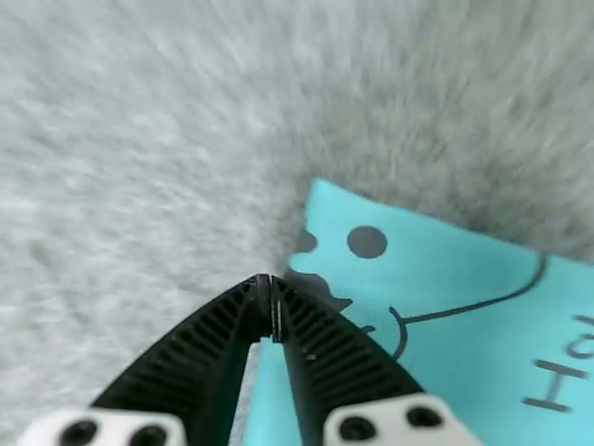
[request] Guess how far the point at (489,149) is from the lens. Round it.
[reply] 0.13 m.
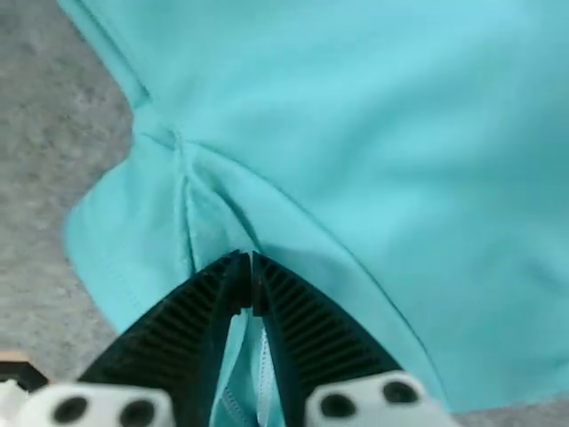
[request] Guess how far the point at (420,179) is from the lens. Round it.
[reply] 0.12 m.
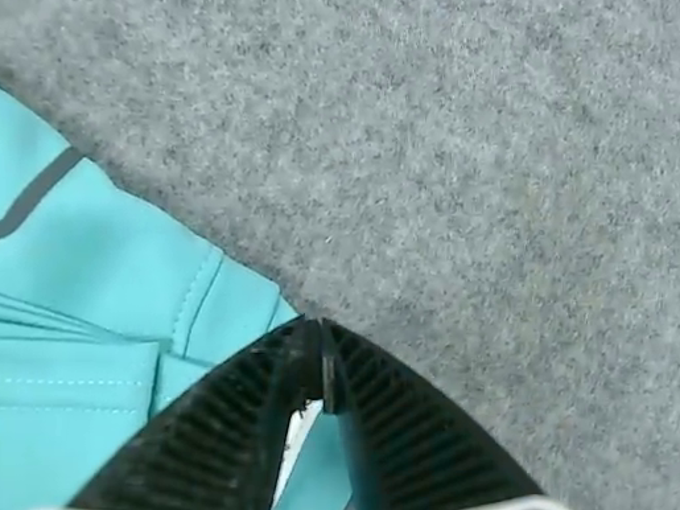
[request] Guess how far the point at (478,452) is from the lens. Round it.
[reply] 0.09 m.
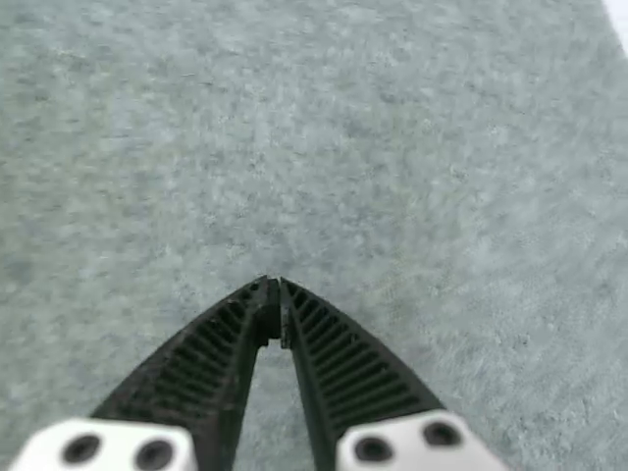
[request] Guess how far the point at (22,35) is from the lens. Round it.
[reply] 0.18 m.
